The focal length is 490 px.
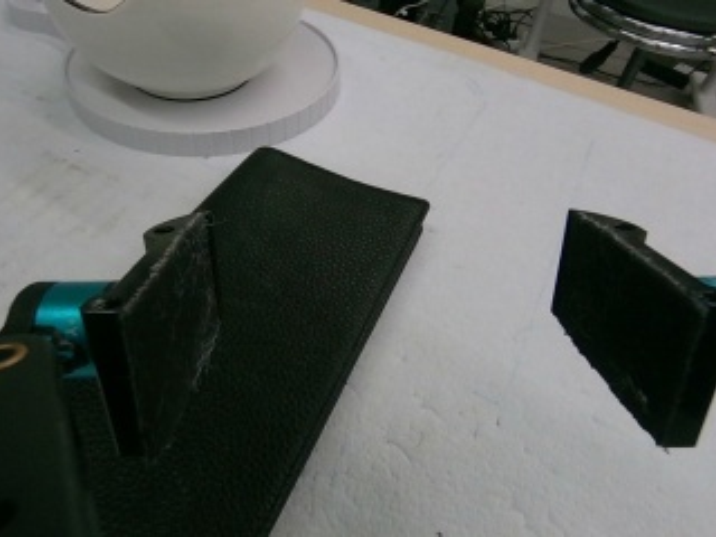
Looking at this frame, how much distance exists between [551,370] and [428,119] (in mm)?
175

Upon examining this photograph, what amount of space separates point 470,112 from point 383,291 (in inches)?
6.89

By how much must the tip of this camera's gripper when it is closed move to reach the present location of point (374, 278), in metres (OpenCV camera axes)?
(0.000, -0.002, 0.081)

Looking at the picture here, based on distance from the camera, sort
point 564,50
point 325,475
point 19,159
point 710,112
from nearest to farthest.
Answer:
point 325,475 → point 19,159 → point 710,112 → point 564,50

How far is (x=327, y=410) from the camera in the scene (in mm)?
161

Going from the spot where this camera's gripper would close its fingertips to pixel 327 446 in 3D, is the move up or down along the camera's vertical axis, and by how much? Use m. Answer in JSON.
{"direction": "down", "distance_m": 0.055}

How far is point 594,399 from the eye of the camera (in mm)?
188

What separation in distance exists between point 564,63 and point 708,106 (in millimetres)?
469

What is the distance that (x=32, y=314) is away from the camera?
0.081 meters

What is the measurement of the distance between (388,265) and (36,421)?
0.154 meters

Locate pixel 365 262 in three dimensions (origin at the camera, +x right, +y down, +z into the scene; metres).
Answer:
(0.003, -0.002, 0.199)

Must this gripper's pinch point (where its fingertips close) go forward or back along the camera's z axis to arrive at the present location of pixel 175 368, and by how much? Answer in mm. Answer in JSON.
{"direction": "back", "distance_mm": 26}

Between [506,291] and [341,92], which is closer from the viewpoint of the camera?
[506,291]

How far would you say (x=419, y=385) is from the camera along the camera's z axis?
18.5 cm

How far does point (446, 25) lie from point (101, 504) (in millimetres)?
1696

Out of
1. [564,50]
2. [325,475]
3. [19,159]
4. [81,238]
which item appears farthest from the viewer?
[564,50]

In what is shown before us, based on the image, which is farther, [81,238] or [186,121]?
[186,121]

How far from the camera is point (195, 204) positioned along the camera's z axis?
23.7 cm

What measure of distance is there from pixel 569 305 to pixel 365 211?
0.393ft

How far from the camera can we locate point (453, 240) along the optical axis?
0.236 meters

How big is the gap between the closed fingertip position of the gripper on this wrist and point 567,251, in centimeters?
4.4

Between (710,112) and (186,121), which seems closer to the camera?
(186,121)

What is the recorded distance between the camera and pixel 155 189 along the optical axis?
0.241 m

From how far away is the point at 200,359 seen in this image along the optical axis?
0.099 m

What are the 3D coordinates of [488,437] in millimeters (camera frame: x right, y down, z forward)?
(47, 60, 174)

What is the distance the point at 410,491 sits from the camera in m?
0.160

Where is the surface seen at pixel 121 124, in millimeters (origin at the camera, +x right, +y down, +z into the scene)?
(-125, -76, 254)
